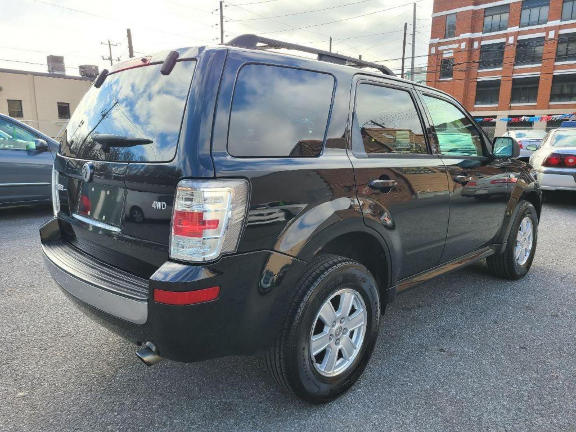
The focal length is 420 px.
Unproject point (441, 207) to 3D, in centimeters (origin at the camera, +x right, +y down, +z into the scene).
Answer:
(112, -6, 304)

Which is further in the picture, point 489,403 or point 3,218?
point 3,218

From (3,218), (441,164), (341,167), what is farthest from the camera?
(3,218)

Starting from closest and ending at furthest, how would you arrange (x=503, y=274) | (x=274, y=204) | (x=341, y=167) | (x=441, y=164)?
(x=274, y=204) < (x=341, y=167) < (x=441, y=164) < (x=503, y=274)

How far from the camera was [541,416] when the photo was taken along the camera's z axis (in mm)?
2201

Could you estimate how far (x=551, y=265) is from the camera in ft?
15.8

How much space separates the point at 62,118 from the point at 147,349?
38.0 m

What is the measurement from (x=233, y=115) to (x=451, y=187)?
6.32ft

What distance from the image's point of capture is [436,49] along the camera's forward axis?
44969 millimetres

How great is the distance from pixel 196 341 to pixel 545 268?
439cm

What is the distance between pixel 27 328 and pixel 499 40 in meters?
48.5

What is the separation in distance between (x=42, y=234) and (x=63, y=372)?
886mm

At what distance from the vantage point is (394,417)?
7.17 ft

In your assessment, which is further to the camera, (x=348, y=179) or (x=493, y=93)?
(x=493, y=93)

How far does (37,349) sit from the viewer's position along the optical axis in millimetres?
2771

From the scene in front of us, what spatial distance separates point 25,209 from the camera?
290 inches

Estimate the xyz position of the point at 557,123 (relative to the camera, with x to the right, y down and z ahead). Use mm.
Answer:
(25240, -8651, 39031)

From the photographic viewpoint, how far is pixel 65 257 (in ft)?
7.86

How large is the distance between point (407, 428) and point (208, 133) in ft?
5.73

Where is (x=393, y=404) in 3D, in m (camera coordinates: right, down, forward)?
(0.58, 1.04, 2.29)

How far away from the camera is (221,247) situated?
70.1 inches

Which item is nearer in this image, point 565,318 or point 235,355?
point 235,355

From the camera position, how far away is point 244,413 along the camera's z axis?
2.21 meters
